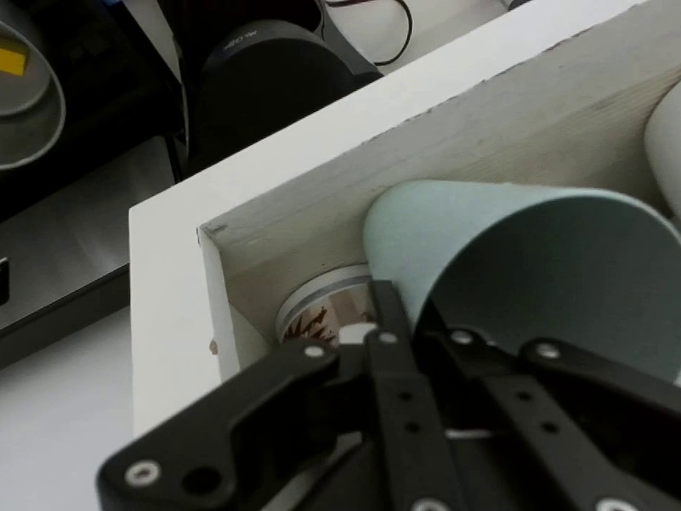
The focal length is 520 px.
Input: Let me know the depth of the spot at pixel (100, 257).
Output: Around 22.8 inches.
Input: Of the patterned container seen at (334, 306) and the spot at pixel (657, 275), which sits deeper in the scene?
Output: The patterned container seen at (334, 306).
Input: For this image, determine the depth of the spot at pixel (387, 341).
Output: Around 5.0 inches.
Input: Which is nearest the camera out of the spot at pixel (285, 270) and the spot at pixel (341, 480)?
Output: The spot at pixel (341, 480).
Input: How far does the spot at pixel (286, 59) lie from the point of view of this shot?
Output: Around 16.5 inches.
